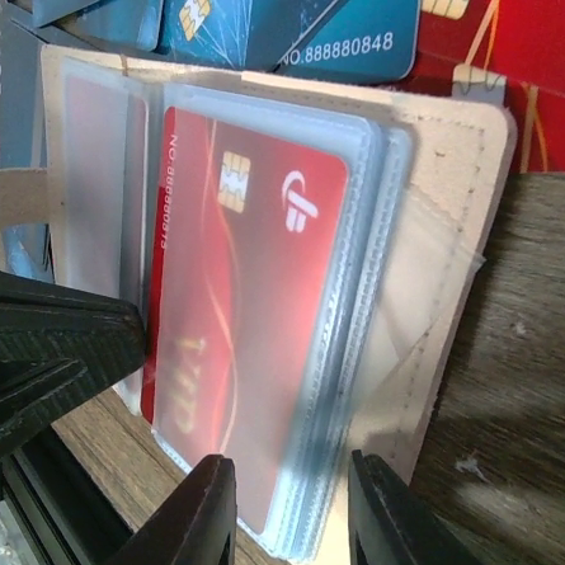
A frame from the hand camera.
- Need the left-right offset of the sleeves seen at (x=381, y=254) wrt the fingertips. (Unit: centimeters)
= 1.4 right
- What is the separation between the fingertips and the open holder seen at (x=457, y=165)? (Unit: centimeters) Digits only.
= 6.4
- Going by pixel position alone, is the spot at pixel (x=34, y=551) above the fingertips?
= no
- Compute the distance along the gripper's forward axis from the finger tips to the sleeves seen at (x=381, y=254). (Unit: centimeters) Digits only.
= 0.6
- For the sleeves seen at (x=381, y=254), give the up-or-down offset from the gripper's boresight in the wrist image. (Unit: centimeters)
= 4.4 up
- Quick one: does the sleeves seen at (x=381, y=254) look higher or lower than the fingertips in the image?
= higher
